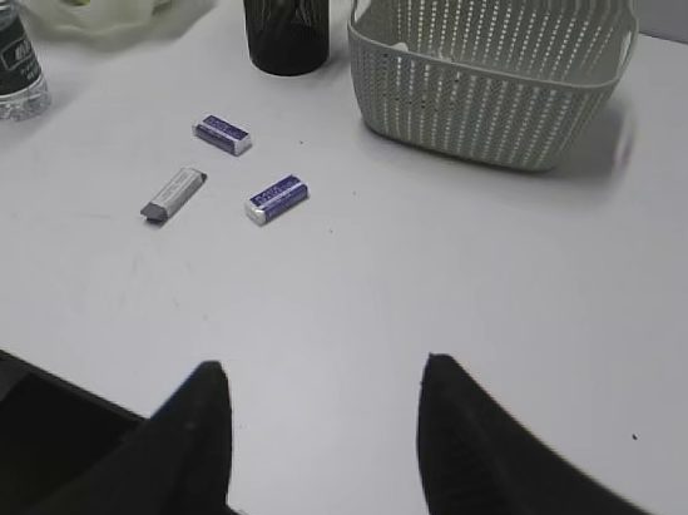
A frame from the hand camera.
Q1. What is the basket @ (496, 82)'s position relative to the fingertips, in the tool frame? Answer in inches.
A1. Move 4.8 inches to the right, 0.8 inches up and 13.4 inches forward.

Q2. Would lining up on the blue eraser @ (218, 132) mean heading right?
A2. nope

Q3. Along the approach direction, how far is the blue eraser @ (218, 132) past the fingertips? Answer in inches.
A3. About 16.2 inches.

